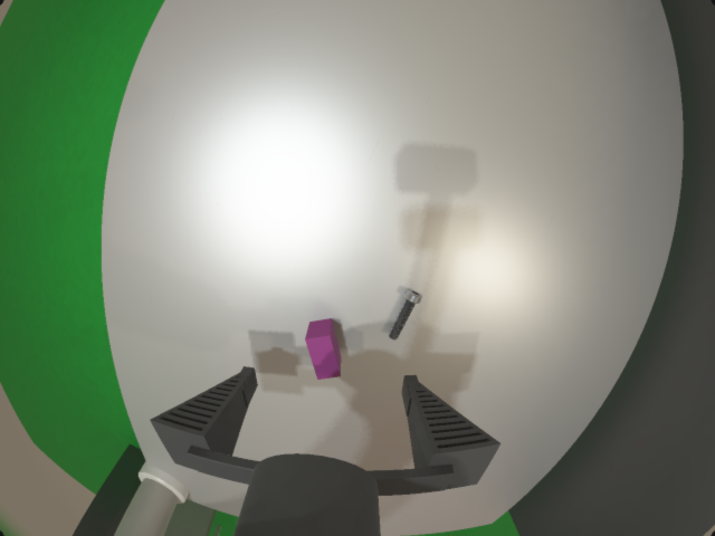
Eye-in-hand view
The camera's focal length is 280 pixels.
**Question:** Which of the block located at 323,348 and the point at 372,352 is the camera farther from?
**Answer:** The point at 372,352.

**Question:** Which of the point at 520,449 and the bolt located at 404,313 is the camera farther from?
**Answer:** The point at 520,449.

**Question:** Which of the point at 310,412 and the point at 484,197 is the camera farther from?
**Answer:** The point at 310,412.

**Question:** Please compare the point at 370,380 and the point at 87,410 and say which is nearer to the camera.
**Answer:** The point at 370,380.

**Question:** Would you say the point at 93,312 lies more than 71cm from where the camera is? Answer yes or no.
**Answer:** Yes.

